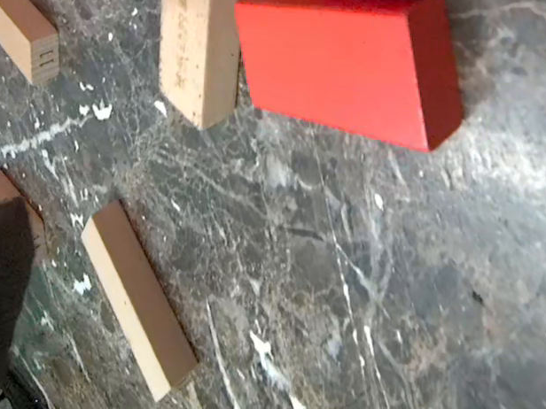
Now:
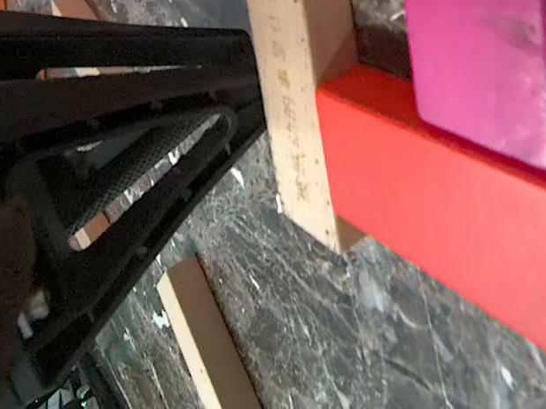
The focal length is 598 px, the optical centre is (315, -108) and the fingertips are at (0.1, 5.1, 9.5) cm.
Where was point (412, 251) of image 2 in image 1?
[307, 111]
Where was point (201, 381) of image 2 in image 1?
[129, 321]
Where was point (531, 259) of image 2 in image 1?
[390, 76]
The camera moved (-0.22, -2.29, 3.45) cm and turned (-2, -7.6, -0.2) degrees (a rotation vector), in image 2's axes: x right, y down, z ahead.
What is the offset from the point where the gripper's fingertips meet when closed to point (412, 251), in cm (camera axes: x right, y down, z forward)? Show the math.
In image 1: (307, 111)
Lens distortion: small
Without the rotation = (307, 111) rotated by (2, 7.6, 0.2) degrees = (386, 89)
Shift in y = 89 − 251 = -162 px
Pixels from centre = 89 − (-108) = 197 px
Depth = (focal length × move down − pixels from centre × move ahead) ÷ shift = (598 × (-2.29) − 197 × 3.45) ÷ (-162) = (-1369.42 − 679.65) ÷ (-162) = -2049.07 ÷ (-162) = 12.6 cm
Right of the camera ≈ 2.1 cm
Down from the camera ≈ 7.0 cm
From the fingertips = (right, down, depth) − fingertips = (2.1, 7.0, 12.6) − (0.1, 5.1, 9.5) = (2.0, 1.9, 3.1) cm
Is that point where the fingertips would close? no
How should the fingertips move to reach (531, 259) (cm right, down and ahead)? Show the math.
In image 1: (390, 76)
Lens distortion: small
Without the rotation = (390, 76) rotated by (2, 7.6, 0.2) degrees = (471, 58)
Shift in y = 58 − 259 = -201 px
Pixels from centre = 58 − (-108) = 166 px
Depth = (focal length × move down − pixels from centre × move ahead) ÷ shift = (598 × (-2.29) − 166 × 3.45) ÷ (-201) = (-1369.42 − 572.7) ÷ (-201) = -1942.12 ÷ (-201) = 9.7 cm
Right of the camera ≈ 3.5 cm
Down from the camera ≈ 5.5 cm
From the fingertips = (right, down, depth) − fingertips = (3.5, 5.5, 9.7) − (0.1, 5.1, 9.5) = (3.4, 0.4, 0.2) cm
Is that point where the fingertips would close? maybe
